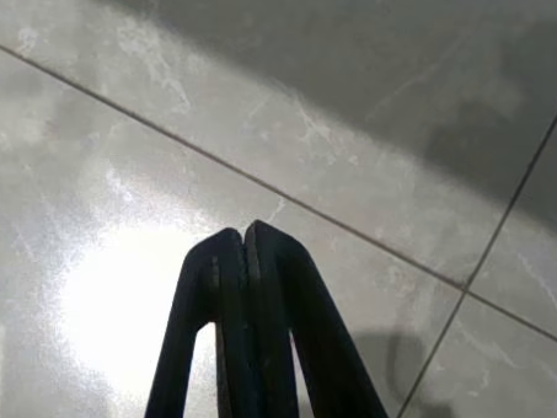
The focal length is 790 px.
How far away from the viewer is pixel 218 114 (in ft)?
2.099

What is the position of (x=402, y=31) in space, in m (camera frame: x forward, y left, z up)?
(0.657, -0.096, 0.139)

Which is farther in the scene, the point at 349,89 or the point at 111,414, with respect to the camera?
the point at 349,89

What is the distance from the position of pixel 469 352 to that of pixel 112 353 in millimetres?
277

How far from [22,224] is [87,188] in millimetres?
60

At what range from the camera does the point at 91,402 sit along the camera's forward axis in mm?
599

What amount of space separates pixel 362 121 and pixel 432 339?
7.09 inches

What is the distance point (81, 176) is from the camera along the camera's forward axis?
2.053 ft

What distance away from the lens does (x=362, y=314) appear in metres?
0.621

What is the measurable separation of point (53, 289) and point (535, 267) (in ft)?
1.237

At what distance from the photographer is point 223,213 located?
612 mm

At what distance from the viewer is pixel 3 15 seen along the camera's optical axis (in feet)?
2.103

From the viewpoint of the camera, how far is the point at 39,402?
1.958 feet

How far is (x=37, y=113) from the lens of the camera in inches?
24.84

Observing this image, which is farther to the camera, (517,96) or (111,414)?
(517,96)

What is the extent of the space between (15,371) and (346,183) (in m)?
0.302

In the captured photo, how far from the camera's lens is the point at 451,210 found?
637mm

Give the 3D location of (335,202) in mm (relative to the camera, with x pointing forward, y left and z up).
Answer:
(634, -42, 4)

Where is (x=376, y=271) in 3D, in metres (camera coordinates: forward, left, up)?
(0.627, -0.075, -0.050)

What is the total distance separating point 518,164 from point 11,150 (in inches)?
15.82
